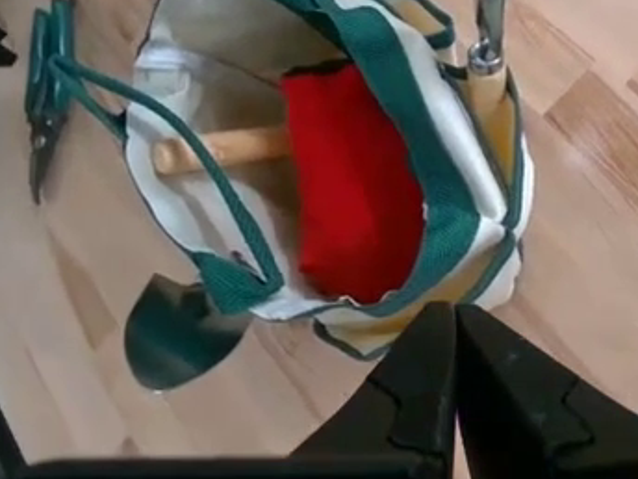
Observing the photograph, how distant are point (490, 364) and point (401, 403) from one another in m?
0.016

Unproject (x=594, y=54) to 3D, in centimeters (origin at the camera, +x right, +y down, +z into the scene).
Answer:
(15.6, -10.5, 31.8)

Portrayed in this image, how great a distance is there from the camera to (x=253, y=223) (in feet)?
0.848

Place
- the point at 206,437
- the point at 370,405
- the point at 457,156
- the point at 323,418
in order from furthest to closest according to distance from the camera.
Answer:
the point at 206,437 > the point at 323,418 > the point at 457,156 > the point at 370,405

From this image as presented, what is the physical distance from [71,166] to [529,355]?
491 millimetres

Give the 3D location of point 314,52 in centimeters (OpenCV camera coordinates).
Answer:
(-0.1, -9.3, 30.0)

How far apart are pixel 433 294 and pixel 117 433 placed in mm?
312

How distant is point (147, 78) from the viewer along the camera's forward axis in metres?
0.295

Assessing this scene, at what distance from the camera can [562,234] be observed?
317 mm

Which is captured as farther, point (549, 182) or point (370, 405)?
point (549, 182)

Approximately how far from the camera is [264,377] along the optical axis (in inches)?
15.82

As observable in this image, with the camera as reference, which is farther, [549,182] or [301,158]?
[549,182]

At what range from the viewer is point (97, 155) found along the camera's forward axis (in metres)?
0.498

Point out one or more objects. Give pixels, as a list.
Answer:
- wooden handle (217, 151)
- trowel (178, 333)

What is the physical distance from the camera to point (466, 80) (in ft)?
0.791

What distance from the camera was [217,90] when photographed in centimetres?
32.2

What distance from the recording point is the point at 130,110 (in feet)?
0.948
